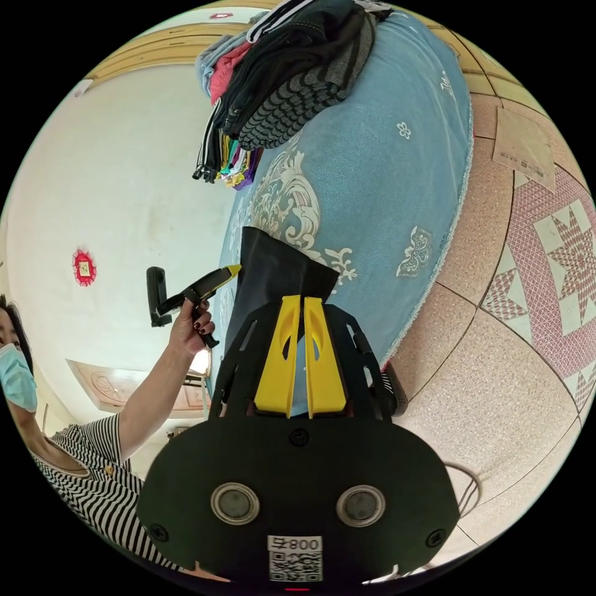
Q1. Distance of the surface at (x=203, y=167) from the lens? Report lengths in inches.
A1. 15.4 in

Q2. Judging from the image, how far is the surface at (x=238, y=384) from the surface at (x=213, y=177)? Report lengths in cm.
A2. 75.8 cm

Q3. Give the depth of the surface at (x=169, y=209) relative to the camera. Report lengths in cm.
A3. 71.3 cm

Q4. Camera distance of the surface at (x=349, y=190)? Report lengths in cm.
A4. 16.0 cm

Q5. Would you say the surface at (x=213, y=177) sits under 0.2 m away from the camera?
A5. no

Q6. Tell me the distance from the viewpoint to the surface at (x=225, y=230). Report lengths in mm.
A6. 905 mm

